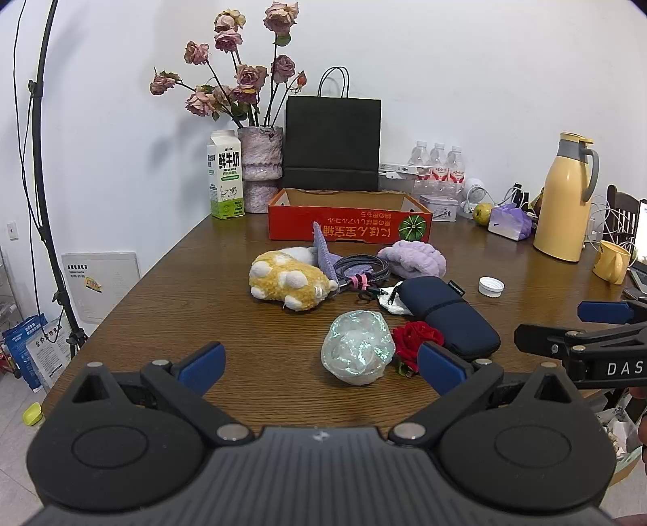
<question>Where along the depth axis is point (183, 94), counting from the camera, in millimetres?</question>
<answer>I'd say 752mm.</answer>
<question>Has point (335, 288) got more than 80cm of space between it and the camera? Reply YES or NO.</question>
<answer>NO.</answer>
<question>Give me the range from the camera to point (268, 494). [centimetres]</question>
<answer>Maybe 4.1cm.</answer>
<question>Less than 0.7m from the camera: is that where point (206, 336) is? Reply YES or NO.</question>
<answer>YES.</answer>
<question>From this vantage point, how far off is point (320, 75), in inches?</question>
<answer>Estimated at 29.9in.</answer>
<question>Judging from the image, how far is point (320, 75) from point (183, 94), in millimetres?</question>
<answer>They're about 430mm apart.</answer>
